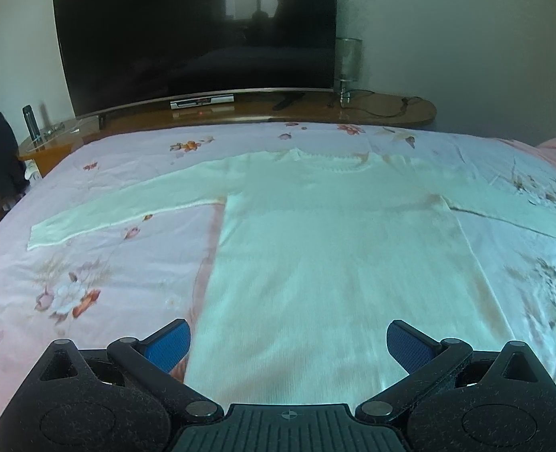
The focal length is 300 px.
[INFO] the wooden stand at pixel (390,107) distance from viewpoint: 1.113 m
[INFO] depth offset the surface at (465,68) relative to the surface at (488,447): 1.074 m
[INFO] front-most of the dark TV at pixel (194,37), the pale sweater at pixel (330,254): the pale sweater
